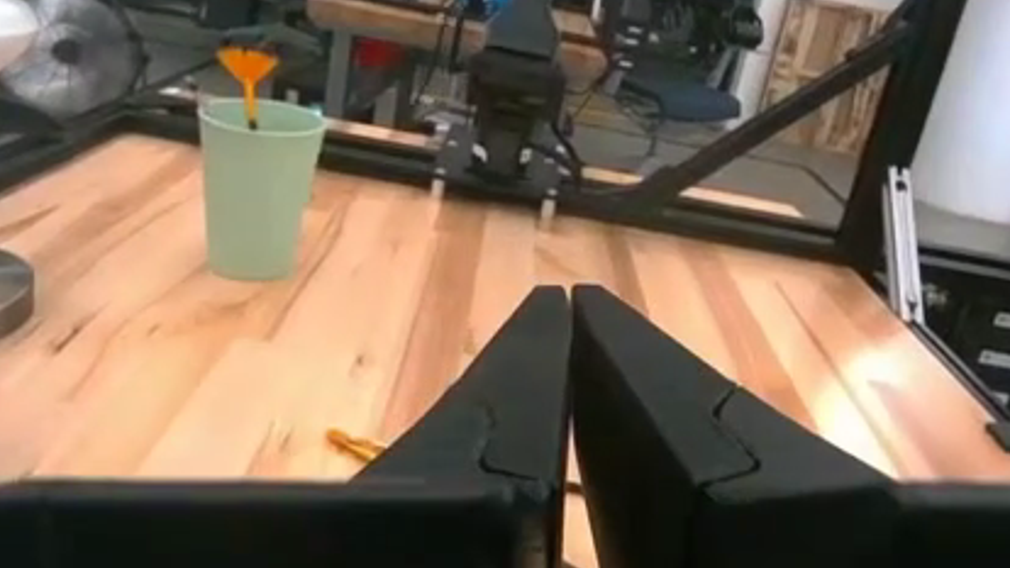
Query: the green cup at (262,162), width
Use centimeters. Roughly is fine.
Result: 7 cm.
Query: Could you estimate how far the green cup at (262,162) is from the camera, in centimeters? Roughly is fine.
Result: 49 cm.
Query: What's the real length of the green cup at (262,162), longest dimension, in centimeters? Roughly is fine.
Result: 12 cm.
